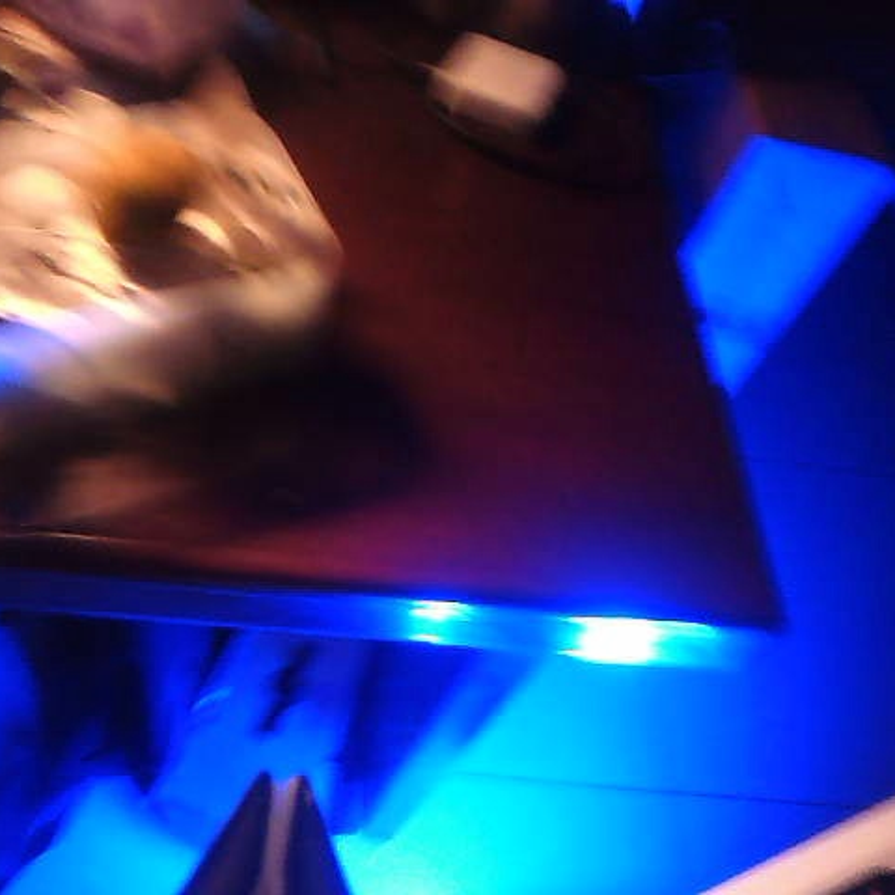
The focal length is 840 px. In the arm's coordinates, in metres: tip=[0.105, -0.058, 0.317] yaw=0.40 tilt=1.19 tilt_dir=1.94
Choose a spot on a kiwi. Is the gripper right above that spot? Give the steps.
Kiwi: pixel (146, 172)
Spot straight below the gripper: below the picture
Error right in the picture ≈ -0.094 m
Error up in the picture ≈ 0.351 m
Picture right, in the arm's axes = (cos(yaw), sin(yaw)) = (cos(0.40), sin(0.40)) = (0.921, 0.389)
Picture up, in the arm's axes = (-sin(yaw), cos(yaw)) = (-0.389, 0.921)
Move = error right × picture right + error up × picture up = -0.094 × (0.921, 0.389) + 0.351 × (-0.389, 0.921) = (-0.223, 0.287) m
New position = tip + move = (0.105, -0.058) + (-0.223, 0.287) = (-0.118, 0.229) m
Length of the move = √((-0.223)² + 0.287²) = 0.363 m
Lined up (within 0.02 m)? 0.363 ≥ 0.02, so no
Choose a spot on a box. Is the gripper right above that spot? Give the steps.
Box: pixel (219, 280)
Spot straight below the gripper: below the picture
Error right in the picture ≈ -0.051 m
Error up in the picture ≈ 0.308 m
Picture right, in the arm's axes = (cos(yaw), sin(yaw)) = (cos(0.40), sin(0.40)) = (0.921, 0.389)
Picture up, in the arm's axes = (-sin(yaw), cos(yaw)) = (-0.389, 0.921)
Move = error right × picture right + error up × picture up = -0.051 × (0.921, 0.389) + 0.308 × (-0.389, 0.921) = (-0.167, 0.264) m
New position = tip + move = (0.105, -0.058) + (-0.167, 0.264) = (-0.062, 0.206) m
Length of the move = √((-0.167)² + 0.264²) = 0.312 m
Lined up (within 0.02 m)? 0.312 ≥ 0.02, so no
